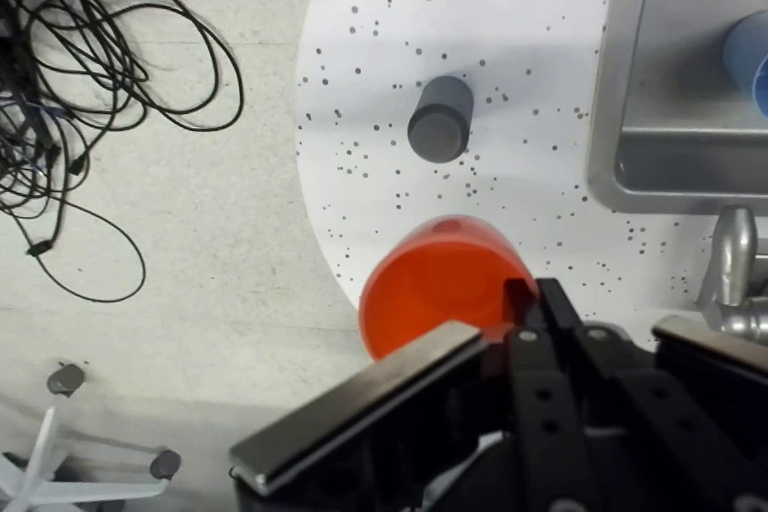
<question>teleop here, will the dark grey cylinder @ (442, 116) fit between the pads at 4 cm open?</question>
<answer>Yes.</answer>
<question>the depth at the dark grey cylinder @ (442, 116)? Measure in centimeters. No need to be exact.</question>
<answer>About 22 cm.</answer>
